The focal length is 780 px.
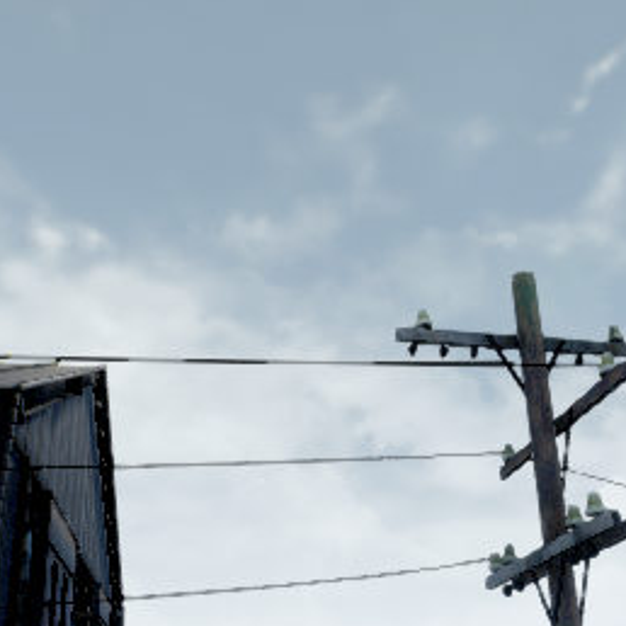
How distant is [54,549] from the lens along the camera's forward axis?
55.7 feet

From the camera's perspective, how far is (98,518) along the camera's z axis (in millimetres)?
26912

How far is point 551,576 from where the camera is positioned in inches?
220

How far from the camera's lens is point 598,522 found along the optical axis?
490 cm

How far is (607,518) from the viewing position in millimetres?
4786

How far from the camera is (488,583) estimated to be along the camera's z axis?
21.8ft

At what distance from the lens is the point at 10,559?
45.5 ft
